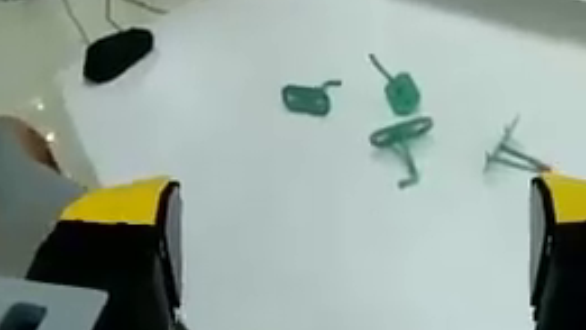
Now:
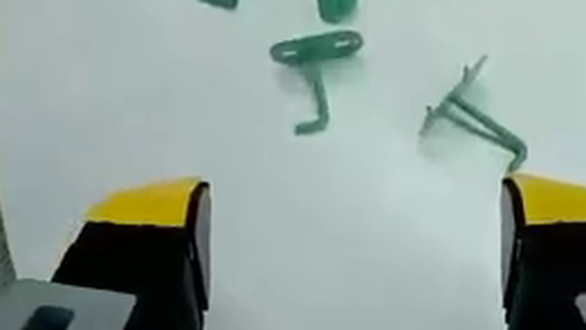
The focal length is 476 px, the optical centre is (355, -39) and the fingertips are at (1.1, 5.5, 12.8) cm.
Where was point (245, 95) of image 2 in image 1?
[351, 173]
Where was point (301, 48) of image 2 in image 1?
[391, 133]
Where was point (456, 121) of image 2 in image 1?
[507, 163]
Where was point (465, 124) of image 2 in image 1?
[513, 164]
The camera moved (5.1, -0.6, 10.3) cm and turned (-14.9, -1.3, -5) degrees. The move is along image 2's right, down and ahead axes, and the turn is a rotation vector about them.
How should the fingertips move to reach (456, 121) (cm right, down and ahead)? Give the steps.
In image 1: (507, 163)
Lens distortion: too large to triangulate
Estimated depth ~ 19.3 cm
Right of the camera ~ 4.3 cm
Down from the camera ~ 6.9 cm
From the fingertips = (right, down, depth) - fingertips = (4.3, 6.9, 19.3) - (1.1, 5.5, 12.8) = (3.2, 1.4, 6.5) cm
Would closing now pinch that exact spot? no
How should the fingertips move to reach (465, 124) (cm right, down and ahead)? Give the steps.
In image 1: (513, 164)
Lens distortion: too large to triangulate
Estimated depth ~ 19.1 cm
Right of the camera ~ 4.7 cm
Down from the camera ~ 7.0 cm
From the fingertips = (right, down, depth) - fingertips = (4.7, 7.0, 19.1) - (1.1, 5.5, 12.8) = (3.6, 1.5, 6.3) cm
Would closing now pinch that exact spot? no
